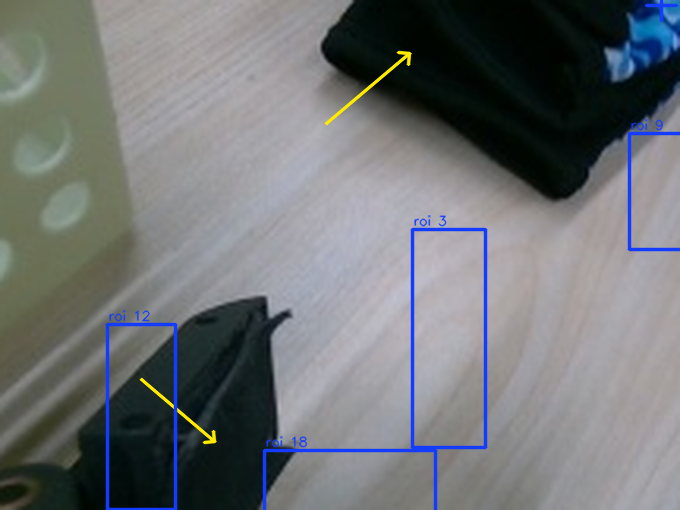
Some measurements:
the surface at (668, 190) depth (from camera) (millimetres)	165
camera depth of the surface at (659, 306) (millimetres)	147
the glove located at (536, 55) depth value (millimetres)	157
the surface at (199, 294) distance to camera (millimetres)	137
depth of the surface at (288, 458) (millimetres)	120
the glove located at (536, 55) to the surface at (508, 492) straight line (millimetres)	99
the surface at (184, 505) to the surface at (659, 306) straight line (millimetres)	119
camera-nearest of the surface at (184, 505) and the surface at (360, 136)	surface at (184, 505)
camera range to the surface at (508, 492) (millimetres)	122
